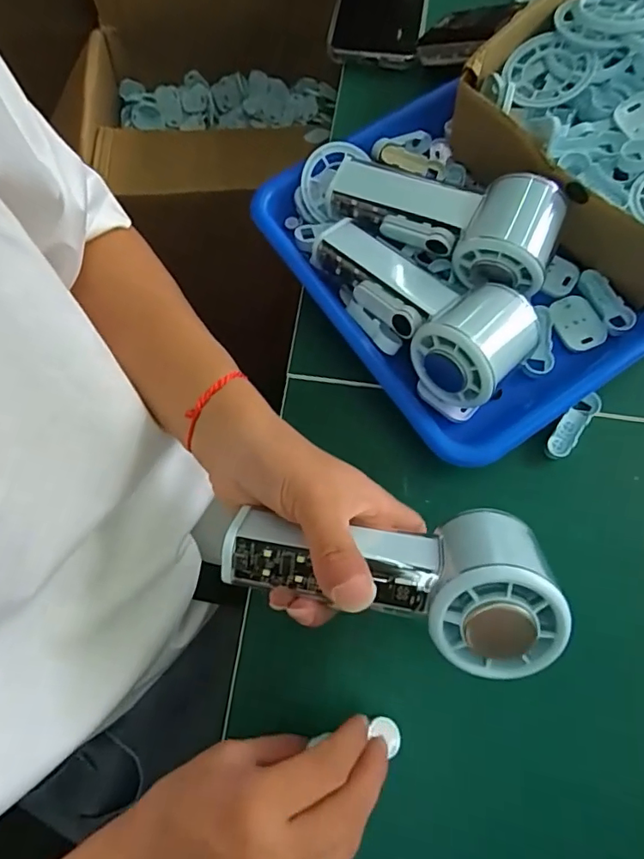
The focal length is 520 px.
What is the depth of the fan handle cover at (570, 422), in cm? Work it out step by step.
Endpoints: (595, 393), (549, 458)
Physical size ≈ 5.1 cm
Size in the image = √((595 − 549)² + (458 − 393)²) = 80 px
Distance = focal length × physical size / size in the image = 520 × 5.1 / 80 = 33.1 cm
